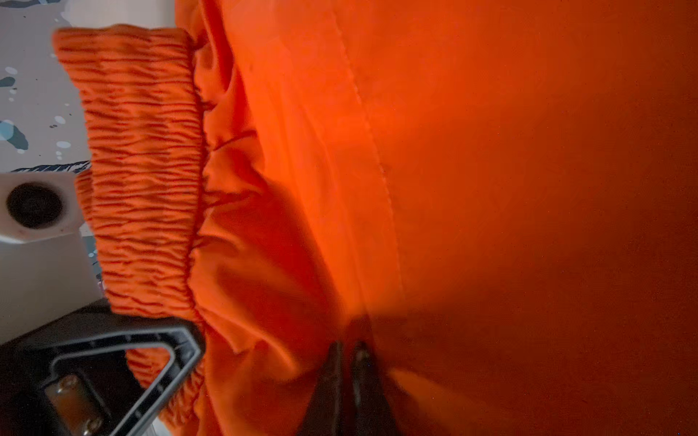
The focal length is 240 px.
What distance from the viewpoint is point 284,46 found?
0.229 ft

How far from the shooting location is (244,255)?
0.299 feet

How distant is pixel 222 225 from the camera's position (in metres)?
0.093

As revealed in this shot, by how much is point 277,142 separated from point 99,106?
0.222 ft

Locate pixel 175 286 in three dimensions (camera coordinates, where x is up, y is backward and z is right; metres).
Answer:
(-0.026, -0.094, -0.066)

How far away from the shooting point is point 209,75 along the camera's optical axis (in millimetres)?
92

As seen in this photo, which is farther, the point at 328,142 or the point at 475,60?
the point at 328,142

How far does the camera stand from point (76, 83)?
0.293ft

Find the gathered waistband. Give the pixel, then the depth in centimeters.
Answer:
(144, 170), 9.3 centimeters

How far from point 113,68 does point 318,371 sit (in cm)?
12.5

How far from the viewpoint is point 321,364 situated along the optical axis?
8.4 cm

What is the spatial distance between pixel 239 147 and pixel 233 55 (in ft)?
0.100

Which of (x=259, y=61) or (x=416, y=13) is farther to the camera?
(x=259, y=61)

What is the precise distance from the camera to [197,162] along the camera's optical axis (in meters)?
0.096

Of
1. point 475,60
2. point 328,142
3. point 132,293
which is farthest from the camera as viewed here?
point 132,293

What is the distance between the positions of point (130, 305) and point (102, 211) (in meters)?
0.037

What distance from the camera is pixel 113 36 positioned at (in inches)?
3.53

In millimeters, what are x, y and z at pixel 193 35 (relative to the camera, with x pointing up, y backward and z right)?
(66, -96, -60)
